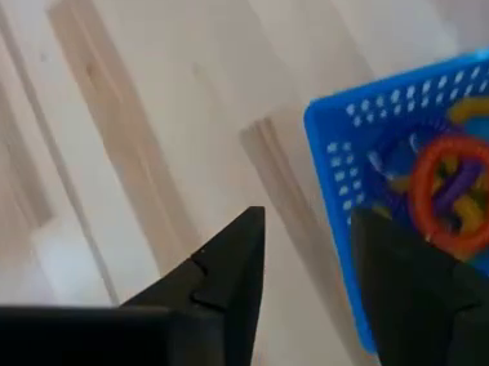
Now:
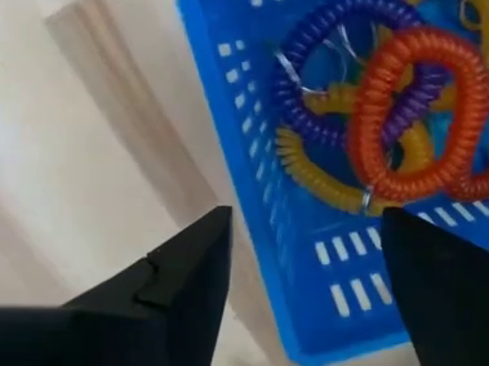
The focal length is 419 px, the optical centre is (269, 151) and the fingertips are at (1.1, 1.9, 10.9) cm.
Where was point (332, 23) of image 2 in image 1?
[405, 133]
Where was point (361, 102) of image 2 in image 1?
[415, 179]
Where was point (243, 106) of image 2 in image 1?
[340, 180]
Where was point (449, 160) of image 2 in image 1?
out of view
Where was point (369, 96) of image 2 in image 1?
[419, 175]
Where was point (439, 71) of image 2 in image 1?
[472, 162]
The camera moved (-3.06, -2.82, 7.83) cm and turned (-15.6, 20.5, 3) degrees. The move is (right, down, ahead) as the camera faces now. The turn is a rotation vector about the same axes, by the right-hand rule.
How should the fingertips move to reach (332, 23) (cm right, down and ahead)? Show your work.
Match in image 1: (405, 133)
Lens distortion: small
Corrected for the turn = (405, 133) rotated by (15.6, -20.5, -3) degrees = (248, 14)
Shift in x = 248 - 332 = -84 px
Pixels from centre = 248 - 269 = -21 px
Depth = (focal length * move right - pixels from centre * move ahead) / shift = (419 * (-3.06) - (-21) * 7.83) / (-84) = (-1282.14 - (-164.43)) / (-84) = -1117.71 / (-84) = 13.3 cm
Right of the camera = (x - centre x) * depth / focal length = (332 - 269) * 13.3 / 419 = 2.0 cm
Down from the camera = (y - centre y) * depth / focal length = (23 - 151) * 13.3 / 419 = -4.1 cm
Offset = (right, down, depth) - fingertips = (2.0, -4.1, 13.3) - (1.1, 1.9, 10.9) = (0.9, -6.0, 2.4) cm
If I closed now, would that point be between the fingertips? no
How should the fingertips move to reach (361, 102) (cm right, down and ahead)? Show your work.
Match in image 1: (415, 179)
Lens distortion: small
Corrected for the turn = (415, 179) rotated by (15.6, -20.5, -3) degrees = (258, 61)
Shift in x = 258 - 361 = -103 px
Pixels from centre = 258 - 269 = -11 px
Depth = (focal length * move right - pixels from centre * move ahead) / shift = (419 * (-3.06) - (-11) * 7.83) / (-103) = (-1282.14 - (-86.13)) / (-103) = -1196.01 / (-103) = 11.6 cm
Right of the camera = (x - centre x) * depth / focal length = (361 - 269) * 11.6 / 419 = 2.5 cm
Down from the camera = (y - centre y) * depth / focal length = (102 - 151) * 11.6 / 419 = -1.4 cm
Offset = (right, down, depth) - fingertips = (2.5, -1.4, 11.6) - (1.1, 1.9, 10.9) = (1.4, -3.3, 0.7) cm
If I closed now, would that point be between the fingertips? no
